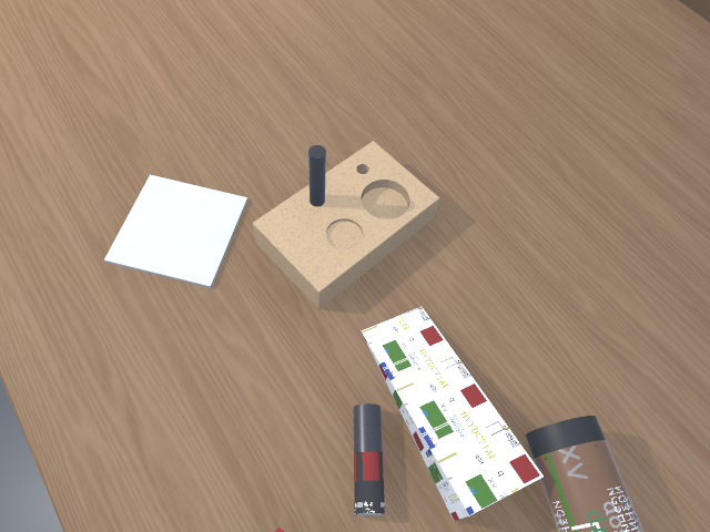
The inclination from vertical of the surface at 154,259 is 90 deg.
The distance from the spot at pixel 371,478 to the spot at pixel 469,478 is 59 millimeters.
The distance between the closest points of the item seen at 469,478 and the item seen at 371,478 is 13 millimeters.
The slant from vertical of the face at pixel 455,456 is 74 deg.
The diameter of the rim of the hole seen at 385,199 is 37 millimeters.
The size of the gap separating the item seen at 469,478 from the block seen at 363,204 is 33 millimeters.
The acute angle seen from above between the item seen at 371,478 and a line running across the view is 89 deg.
